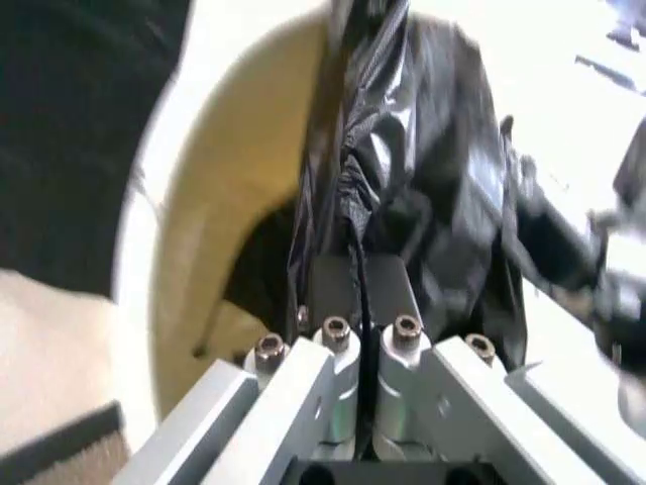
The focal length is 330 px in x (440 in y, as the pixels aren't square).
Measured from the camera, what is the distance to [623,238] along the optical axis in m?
0.21

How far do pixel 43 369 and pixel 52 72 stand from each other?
0.30 m

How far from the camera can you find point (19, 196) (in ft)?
0.92

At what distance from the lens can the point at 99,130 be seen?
28.4 cm

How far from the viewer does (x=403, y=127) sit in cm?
13.0

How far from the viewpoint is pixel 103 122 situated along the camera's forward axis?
0.28 m

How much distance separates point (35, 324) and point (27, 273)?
82mm

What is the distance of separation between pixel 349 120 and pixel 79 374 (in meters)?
0.50

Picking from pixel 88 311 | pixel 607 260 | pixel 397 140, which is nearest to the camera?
pixel 397 140

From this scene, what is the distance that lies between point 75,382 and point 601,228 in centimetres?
59.7

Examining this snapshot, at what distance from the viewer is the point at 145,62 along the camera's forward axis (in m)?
0.28

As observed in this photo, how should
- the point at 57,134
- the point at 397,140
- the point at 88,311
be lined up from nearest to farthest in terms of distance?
the point at 397,140, the point at 57,134, the point at 88,311

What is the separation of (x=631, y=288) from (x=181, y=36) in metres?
0.37

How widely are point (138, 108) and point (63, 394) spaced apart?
34.6cm

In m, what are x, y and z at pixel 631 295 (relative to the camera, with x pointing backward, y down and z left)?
(-0.208, 0.023, -0.199)

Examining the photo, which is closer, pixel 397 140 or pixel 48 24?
pixel 397 140

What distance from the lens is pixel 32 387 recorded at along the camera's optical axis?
40.7 centimetres

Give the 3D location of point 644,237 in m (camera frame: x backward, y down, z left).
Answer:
(-0.204, -0.004, -0.204)

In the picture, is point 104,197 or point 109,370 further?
point 109,370

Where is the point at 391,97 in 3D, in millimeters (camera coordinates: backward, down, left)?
(-130, -45, -28)

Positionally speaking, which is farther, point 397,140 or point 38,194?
point 38,194

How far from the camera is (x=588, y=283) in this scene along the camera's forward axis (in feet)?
0.70

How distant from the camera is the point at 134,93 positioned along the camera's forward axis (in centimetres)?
28.6
